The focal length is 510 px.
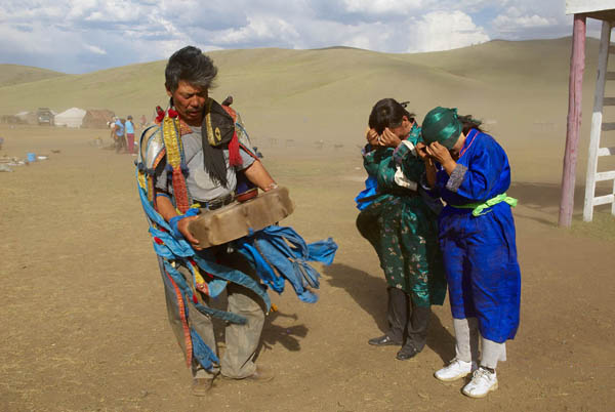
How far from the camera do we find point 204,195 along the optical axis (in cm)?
315

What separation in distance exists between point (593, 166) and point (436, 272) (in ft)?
17.9

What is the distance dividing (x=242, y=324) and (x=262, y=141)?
2394cm

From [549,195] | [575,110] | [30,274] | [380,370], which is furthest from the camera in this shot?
[549,195]

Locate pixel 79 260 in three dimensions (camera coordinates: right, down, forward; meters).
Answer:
(-2.81, 0.67, 6.25)

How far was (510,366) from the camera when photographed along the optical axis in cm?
360

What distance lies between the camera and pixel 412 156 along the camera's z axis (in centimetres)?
330

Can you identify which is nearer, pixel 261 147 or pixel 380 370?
pixel 380 370

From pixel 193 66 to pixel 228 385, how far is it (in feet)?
6.84

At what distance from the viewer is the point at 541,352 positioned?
3.82 m

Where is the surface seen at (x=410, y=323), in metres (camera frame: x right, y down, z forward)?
(0.77, 0.88, 3.79)

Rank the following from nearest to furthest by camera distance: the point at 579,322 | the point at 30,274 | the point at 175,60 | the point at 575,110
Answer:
1. the point at 175,60
2. the point at 579,322
3. the point at 30,274
4. the point at 575,110

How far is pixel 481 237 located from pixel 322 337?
5.81 feet

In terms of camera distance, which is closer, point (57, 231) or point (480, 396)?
point (480, 396)

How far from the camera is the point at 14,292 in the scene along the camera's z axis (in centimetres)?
515

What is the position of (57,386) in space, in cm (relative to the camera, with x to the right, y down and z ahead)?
(-168, 122, 343)

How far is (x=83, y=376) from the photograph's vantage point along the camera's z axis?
3.57m

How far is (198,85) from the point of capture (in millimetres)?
2928

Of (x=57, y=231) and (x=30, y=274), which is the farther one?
(x=57, y=231)

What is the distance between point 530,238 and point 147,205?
5705 millimetres

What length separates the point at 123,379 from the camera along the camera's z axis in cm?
353

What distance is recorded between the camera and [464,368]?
342 cm

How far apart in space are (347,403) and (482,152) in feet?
5.70
